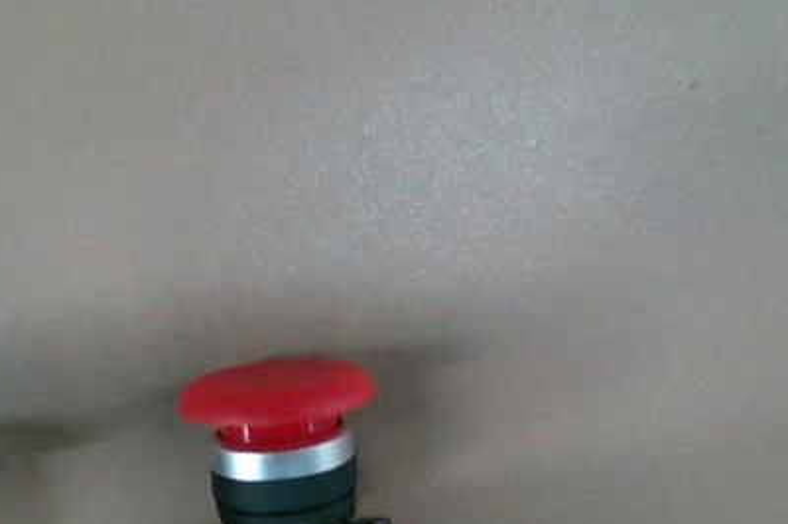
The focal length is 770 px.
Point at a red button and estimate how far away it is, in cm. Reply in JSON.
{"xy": [276, 402], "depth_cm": 15.1}
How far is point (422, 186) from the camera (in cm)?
17.0
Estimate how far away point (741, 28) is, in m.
0.17
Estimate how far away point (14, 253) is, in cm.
16.9
